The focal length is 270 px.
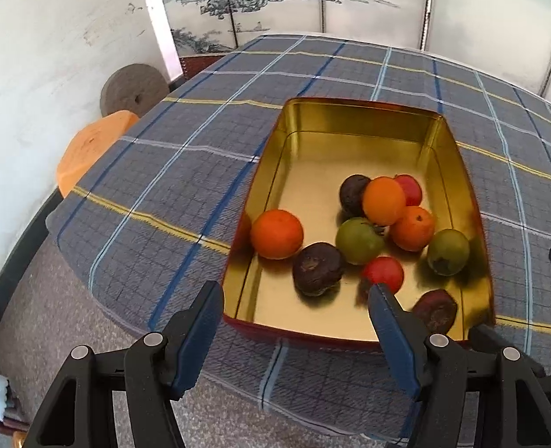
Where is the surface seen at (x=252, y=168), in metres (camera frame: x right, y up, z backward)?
(-0.024, 0.059, -0.282)

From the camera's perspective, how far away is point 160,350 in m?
0.071

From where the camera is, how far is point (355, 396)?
0.150 metres

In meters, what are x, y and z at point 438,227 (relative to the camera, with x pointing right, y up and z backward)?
(0.146, -0.004, -0.212)

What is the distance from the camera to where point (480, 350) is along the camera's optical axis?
3.95 inches

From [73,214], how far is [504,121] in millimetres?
656

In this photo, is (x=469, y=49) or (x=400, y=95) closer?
(x=400, y=95)

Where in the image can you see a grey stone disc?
(133, 91)

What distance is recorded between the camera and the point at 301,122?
0.288 metres

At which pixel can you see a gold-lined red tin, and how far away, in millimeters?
(337, 128), 286 millimeters

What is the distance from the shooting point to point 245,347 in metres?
0.180

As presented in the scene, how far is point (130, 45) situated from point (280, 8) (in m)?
0.916

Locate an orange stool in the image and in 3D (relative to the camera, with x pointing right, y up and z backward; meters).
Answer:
(91, 149), at (-0.566, 0.217, -0.659)

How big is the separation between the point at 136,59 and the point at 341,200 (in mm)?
1680

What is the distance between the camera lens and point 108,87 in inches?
43.72

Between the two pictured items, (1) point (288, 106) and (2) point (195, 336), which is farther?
(1) point (288, 106)

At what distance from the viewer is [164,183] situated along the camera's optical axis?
0.939ft

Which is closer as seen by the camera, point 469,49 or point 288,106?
point 288,106

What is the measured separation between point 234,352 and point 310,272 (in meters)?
0.081

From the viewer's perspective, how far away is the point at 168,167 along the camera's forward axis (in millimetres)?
304
